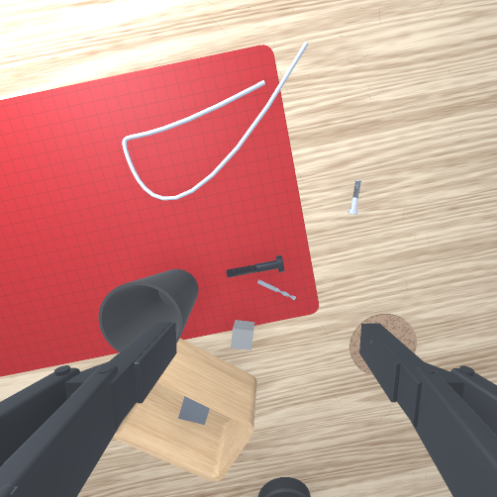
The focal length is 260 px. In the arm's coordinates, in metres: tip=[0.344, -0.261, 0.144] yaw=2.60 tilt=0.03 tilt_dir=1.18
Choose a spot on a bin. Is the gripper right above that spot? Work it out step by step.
Bin: at (187, 437)
Where the gripper would land: (269, 263)
Gap right in the picture ≈ -0.108 m
Gap up in the picture ≈ -0.233 m
Picture right, in the arm's axes = (cos(yaw), sin(yaw)) = (cos(2.60), sin(2.60)) = (-0.857, 0.516)
Picture up, in the arm's axes = (-sin(yaw), cos(yaw)) = (-0.516, -0.857)
Move = gap right × picture right + gap up × picture up = -0.108 × (-0.857, 0.516) + (-0.233) × (-0.516, -0.857) = (0.213, 0.144) m
Target = tip + move = (0.344, -0.261) + (0.213, 0.144) = (0.557, -0.117) m
Distance to move = √(0.213² + 0.144²) = 0.257 m
Lined up (within 0.02 m)? 0.257 ≥ 0.02, so no
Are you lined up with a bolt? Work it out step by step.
Bolt: at (257, 267)
Where the gripper would land: (269, 263)
Gap right in the picture ≈ -0.014 m
Gap up in the picture ≈ -0.005 m
Picture right, in the arm's axes = (cos(yaw), sin(yaw)) = (cos(2.60), sin(2.60)) = (-0.857, 0.516)
Picture up, in the arm's axes = (-sin(yaw), cos(yaw)) = (-0.516, -0.857)
Move = gap right × picture right + gap up × picture up = -0.014 × (-0.857, 0.516) + (-0.005) × (-0.516, -0.857) = (0.015, -0.003) m
Target = tip + move = (0.344, -0.261) + (0.015, -0.003) = (0.359, -0.264) m
Distance to move = √(0.015² + (-0.003)²) = 0.015 m
Lined up (within 0.02 m)? 0.015 < 0.02, so yes
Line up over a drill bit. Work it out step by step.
Drill bit: at (275, 289)
Where the gripper would land: (269, 263)
Gap right in the picture ≈ 0.009 m
Gap up in the picture ≈ -0.039 m
Picture right, in the arm's axes = (cos(yaw), sin(yaw)) = (cos(2.60), sin(2.60)) = (-0.857, 0.516)
Picture up, in the arm's axes = (-sin(yaw), cos(yaw)) = (-0.516, -0.857)
Move = gap right × picture right + gap up × picture up = 0.009 × (-0.857, 0.516) + (-0.039) × (-0.516, -0.857) = (0.012, 0.038) m
Target = tip + move = (0.344, -0.261) + (0.012, 0.038) = (0.356, -0.223) m
Distance to move = √(0.012² + 0.038²) = 0.040 m
Lined up before the move (within 0.02 m)? 0.040 ≥ 0.02, so no
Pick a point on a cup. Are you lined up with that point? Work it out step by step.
Cup: at (147, 306)
Where the gripper would land: (269, 263)
Gap right in the picture ≈ -0.155 m
Gap up in the picture ≈ -0.052 m
Picture right, in the arm's axes = (cos(yaw), sin(yaw)) = (cos(2.60), sin(2.60)) = (-0.857, 0.516)
Picture up, in the arm's axes = (-sin(yaw), cos(yaw)) = (-0.516, -0.857)
Move = gap right × picture right + gap up × picture up = -0.155 × (-0.857, 0.516) + (-0.052) × (-0.516, -0.857) = (0.160, -0.035) m
Target = tip + move = (0.344, -0.261) + (0.160, -0.035) = (0.504, -0.296) m
Distance to move = √(0.160² + (-0.035)²) = 0.164 m
Lined up (within 0.02 m)? 0.164 ≥ 0.02, so no
